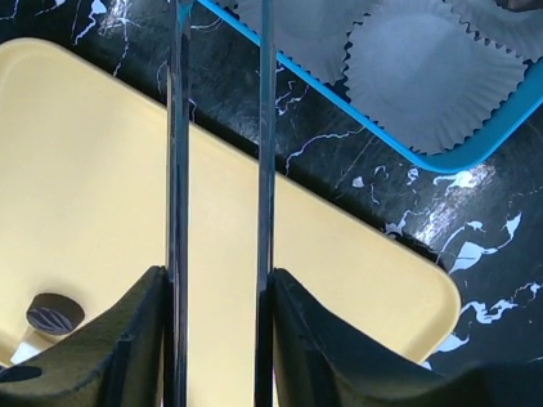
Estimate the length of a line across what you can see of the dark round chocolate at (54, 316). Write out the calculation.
True size ~ 2.6 cm
Endpoints: (46, 333), (64, 297)
Size in pixels = sqrt((64 - 46)**2 + (333 - 297)**2) = 40 px
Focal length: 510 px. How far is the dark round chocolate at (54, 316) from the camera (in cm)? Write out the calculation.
Distance = focal length * true size / size in pixels = 510 * 2.6 / 40 = 33.1 cm
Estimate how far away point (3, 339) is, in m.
0.355
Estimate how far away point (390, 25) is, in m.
0.244
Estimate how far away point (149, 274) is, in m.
0.133
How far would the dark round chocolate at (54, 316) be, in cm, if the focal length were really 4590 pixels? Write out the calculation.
Distance = focal length * true size / size in pixels = 4590 * 2.6 / 40 = 298.4 cm
